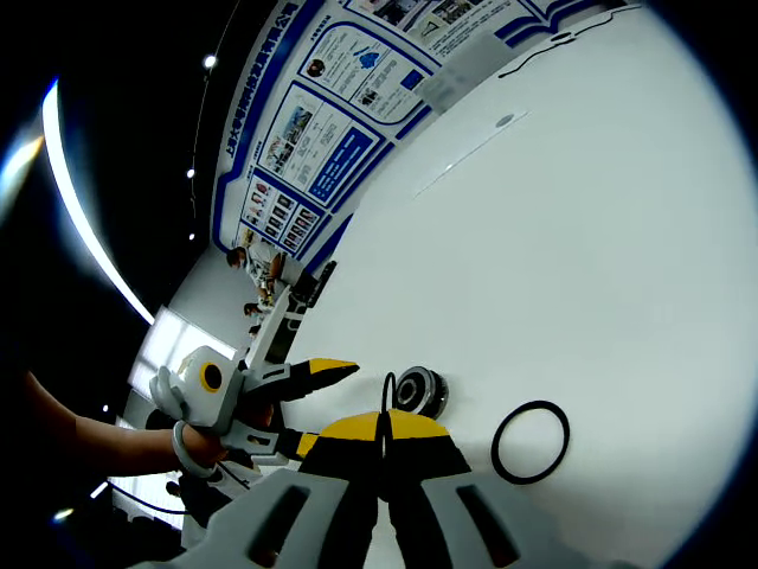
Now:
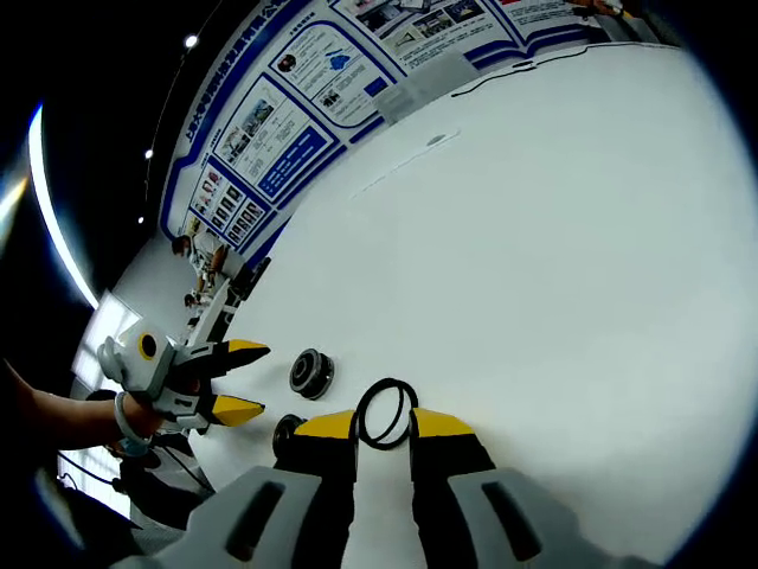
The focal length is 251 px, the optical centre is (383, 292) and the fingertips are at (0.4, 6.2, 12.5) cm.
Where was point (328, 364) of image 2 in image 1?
[442, 386]
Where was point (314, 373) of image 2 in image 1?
[428, 398]
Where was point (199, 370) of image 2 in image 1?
[273, 394]
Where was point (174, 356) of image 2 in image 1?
[243, 382]
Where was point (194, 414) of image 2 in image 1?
[274, 453]
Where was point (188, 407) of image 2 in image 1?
[266, 445]
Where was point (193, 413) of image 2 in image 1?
[272, 452]
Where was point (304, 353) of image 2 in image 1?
[410, 373]
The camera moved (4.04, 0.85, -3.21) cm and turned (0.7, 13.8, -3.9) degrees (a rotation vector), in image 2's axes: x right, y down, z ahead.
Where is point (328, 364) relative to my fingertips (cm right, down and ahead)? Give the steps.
Match in image 1: (442, 386)
Lens distortion: too large to triangulate
Depth ≈ 20.2 cm
Right of the camera ≈ -4.6 cm
Down from the camera ≈ 6.0 cm
Offset = (right, down, depth) - fingertips = (-4.6, 6.0, 20.2) - (0.4, 6.2, 12.5) = (-5.0, -0.2, 7.7) cm
Between the fingers? no
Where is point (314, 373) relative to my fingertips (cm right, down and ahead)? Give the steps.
Match in image 1: (428, 398)
Lens distortion: too large to triangulate
Depth ≈ 18.7 cm
Right of the camera ≈ -5.5 cm
Down from the camera ≈ 6.5 cm
Offset = (right, down, depth) - fingertips = (-5.5, 6.5, 18.7) - (0.4, 6.2, 12.5) = (-5.9, 0.3, 6.2) cm
Between the fingers? no
